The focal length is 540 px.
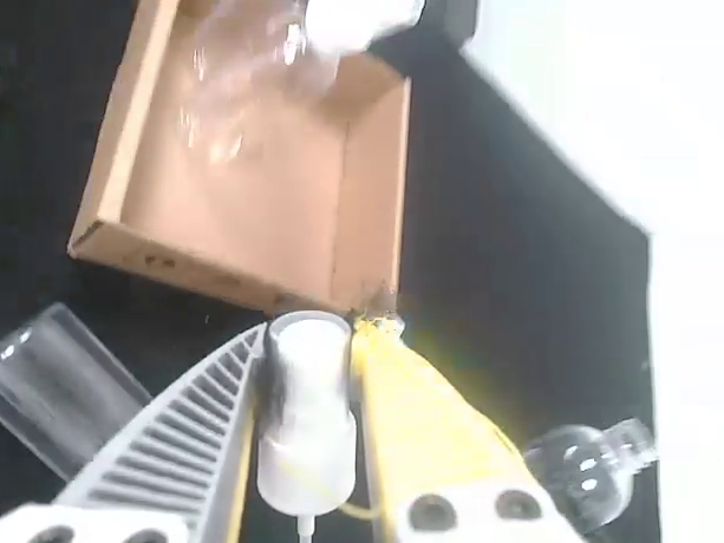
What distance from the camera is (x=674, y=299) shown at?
723 mm

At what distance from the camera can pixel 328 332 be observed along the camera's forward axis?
12.1 cm

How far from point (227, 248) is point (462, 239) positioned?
0.223m

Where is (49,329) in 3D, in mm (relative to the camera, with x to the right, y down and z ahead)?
(-122, 23, 206)

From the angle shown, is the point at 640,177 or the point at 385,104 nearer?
the point at 385,104

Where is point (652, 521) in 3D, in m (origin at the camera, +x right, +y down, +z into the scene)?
(0.309, 0.266, 0.584)

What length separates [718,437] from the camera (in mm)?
657

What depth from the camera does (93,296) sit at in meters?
0.244

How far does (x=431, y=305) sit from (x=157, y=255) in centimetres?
22.6

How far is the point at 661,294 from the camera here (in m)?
0.733

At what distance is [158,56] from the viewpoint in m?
0.239

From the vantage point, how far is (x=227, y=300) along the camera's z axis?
0.288 metres

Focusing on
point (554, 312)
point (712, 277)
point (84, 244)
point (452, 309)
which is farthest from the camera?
point (712, 277)

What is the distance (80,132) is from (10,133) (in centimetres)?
3.0

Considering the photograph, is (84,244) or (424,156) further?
(424,156)

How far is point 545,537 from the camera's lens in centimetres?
7.4

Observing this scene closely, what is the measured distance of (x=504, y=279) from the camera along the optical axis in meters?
0.484

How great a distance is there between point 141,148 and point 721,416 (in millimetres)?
710

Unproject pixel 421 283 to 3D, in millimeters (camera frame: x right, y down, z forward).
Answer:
(44, 9, 405)

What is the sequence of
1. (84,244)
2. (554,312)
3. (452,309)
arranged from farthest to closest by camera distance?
(554,312) > (452,309) > (84,244)

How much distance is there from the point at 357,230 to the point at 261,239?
63 millimetres

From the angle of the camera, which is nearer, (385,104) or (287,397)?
(287,397)

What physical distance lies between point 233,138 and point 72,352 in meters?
0.156
